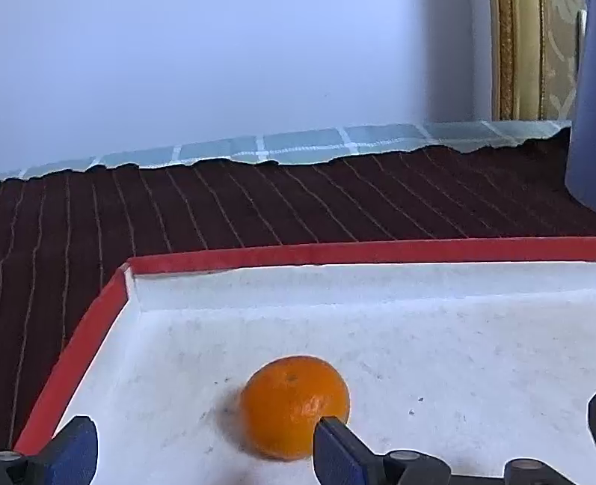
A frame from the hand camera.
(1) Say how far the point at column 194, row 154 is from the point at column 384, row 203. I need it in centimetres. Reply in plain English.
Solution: Approximately 24 cm.
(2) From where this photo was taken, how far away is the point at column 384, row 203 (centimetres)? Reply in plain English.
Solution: Maybe 43 cm.
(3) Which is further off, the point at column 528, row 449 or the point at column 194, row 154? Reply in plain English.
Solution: The point at column 194, row 154 is more distant.
